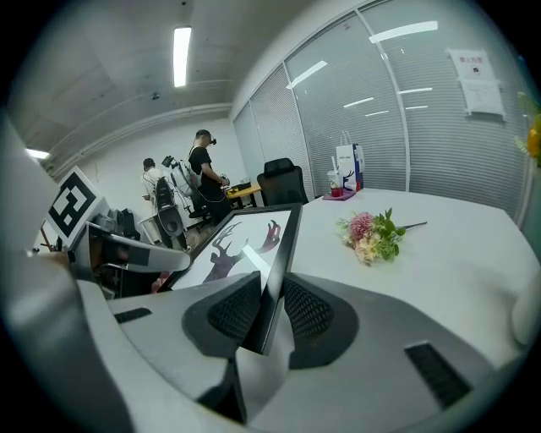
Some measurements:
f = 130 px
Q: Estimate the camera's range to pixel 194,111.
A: Approximately 2.34 metres.
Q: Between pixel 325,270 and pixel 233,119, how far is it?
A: About 3.90 metres.
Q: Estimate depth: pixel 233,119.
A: Maybe 2.88 metres.
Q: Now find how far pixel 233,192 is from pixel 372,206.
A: It's about 1.74 metres.
